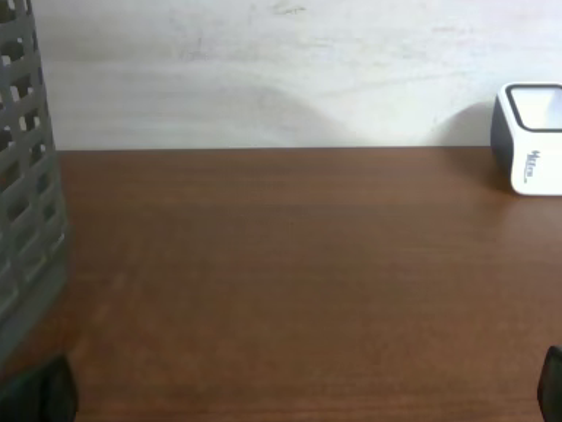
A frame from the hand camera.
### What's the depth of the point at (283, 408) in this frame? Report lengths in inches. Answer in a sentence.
Along the camera's viewing axis, the point at (283, 408) is 11.4 in out.

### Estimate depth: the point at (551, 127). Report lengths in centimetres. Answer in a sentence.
Measured from the camera, the point at (551, 127) is 50.0 cm away.

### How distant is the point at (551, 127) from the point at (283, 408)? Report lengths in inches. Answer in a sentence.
Going straight from the point at (283, 408) to the point at (551, 127) covers 16.5 in.

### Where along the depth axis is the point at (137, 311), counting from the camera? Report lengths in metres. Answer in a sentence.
In this image, the depth of the point at (137, 311) is roughly 0.374 m.

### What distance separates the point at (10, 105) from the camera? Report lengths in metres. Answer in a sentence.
Seen from the camera, the point at (10, 105) lies at a depth of 0.293 m.

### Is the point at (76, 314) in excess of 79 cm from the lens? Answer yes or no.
No.

